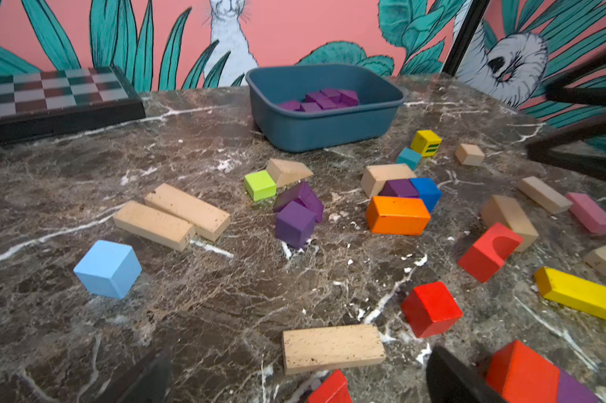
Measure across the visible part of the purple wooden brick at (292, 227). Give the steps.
Actual span: about 3.9 cm
Edge pixels: (284, 241), (305, 207)
Span in the image = sqrt((305 - 284)^2 + (241 - 207)^2) = 40 px
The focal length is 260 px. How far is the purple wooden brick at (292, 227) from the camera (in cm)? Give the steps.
Distance from the camera = focal length * actual span / span in the image = 260 * 3.9 / 40 = 25.4 cm
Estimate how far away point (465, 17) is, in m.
0.734
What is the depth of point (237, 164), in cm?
35.9
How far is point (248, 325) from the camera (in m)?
0.213
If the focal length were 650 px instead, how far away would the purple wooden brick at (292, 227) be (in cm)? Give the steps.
Distance from the camera = focal length * actual span / span in the image = 650 * 3.9 / 40 = 63.4 cm
